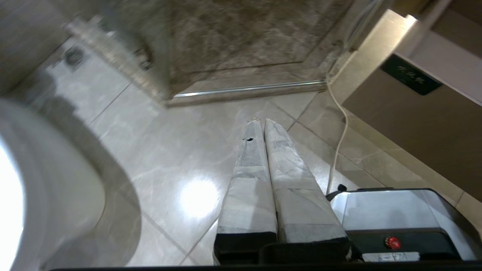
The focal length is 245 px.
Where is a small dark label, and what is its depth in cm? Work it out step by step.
Position in the image: (410, 79)
Endpoints: (385, 60), (433, 90)
Size in the image = sqrt((433 - 385)^2 + (90 - 60)^2) = 57 px
True size: about 10.0 cm
Depth = focal length * true size / size in the image = 245 * 10.0 / 57 = 43.0 cm
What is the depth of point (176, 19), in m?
0.997
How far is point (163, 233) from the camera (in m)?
0.816
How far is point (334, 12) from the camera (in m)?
1.000
